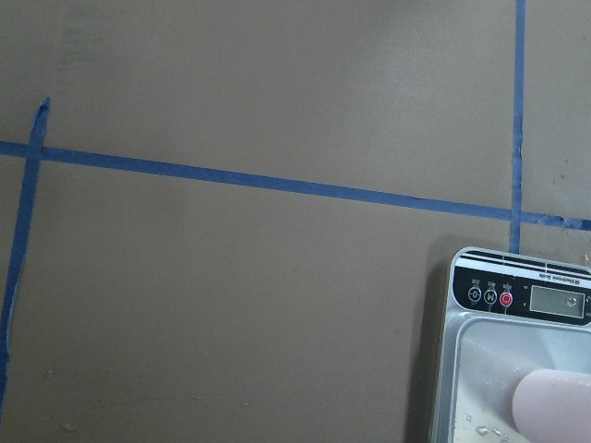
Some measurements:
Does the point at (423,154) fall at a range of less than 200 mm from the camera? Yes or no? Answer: no
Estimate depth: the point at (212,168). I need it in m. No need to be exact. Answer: 0.34 m
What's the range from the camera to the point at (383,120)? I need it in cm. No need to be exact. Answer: 37 cm
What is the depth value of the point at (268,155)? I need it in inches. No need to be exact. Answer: 14 in
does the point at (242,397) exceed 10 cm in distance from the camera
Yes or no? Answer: yes
